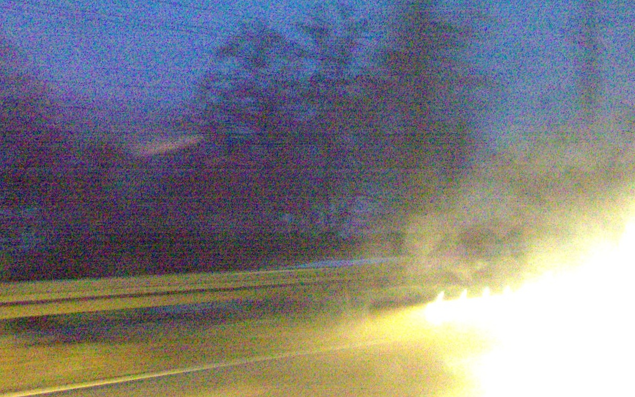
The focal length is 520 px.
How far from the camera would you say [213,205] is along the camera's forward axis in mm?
34516

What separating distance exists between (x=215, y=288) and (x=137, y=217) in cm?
3371

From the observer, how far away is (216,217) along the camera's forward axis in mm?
31581

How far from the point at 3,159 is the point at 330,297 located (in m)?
40.0

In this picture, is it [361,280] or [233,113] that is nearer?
[361,280]

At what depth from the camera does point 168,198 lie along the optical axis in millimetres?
32502

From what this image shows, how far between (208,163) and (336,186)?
1040cm

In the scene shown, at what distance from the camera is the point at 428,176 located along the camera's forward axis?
11.4m

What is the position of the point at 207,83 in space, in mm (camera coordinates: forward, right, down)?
(44827, -9334, -9391)

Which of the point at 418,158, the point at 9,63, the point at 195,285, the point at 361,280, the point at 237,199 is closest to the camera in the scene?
the point at 195,285

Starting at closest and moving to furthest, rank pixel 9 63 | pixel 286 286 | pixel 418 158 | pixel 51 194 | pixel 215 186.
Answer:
pixel 286 286
pixel 418 158
pixel 51 194
pixel 215 186
pixel 9 63

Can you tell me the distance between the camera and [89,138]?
46.3 m

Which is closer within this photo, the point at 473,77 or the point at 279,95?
the point at 473,77

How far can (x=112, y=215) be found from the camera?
32.3 m

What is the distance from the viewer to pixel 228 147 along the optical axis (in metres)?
39.0

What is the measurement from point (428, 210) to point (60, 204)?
2554cm

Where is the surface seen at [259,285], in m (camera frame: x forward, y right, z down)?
(5.87, -0.64, 0.94)

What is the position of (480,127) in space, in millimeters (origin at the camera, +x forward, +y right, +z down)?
(10812, 3378, -1424)

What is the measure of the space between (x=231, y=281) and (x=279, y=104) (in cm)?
3108

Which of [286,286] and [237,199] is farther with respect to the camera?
[237,199]

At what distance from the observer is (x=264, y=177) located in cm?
3977

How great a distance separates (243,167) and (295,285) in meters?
32.2

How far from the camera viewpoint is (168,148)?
39843 millimetres
